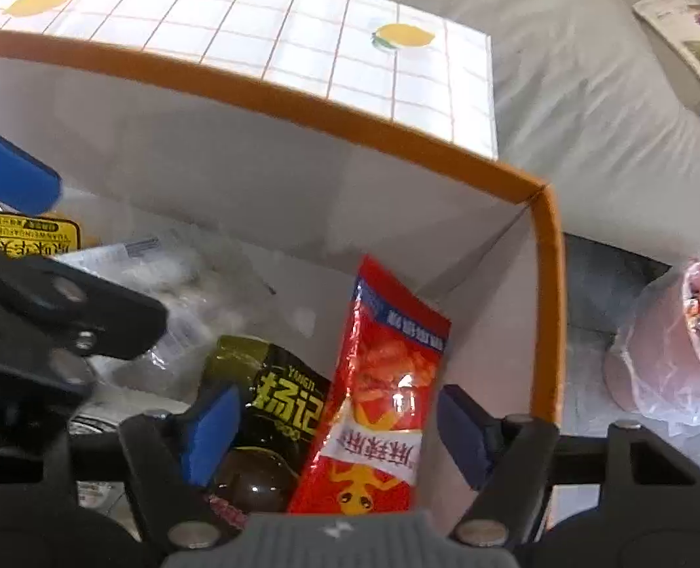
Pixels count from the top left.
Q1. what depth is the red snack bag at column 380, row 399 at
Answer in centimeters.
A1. 19.4

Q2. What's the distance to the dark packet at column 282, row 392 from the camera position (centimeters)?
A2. 17.9

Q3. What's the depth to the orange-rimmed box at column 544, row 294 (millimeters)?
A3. 171

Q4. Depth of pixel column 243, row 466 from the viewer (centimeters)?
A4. 16.4

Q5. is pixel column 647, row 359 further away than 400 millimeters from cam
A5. yes

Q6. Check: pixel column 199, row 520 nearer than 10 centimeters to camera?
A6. yes

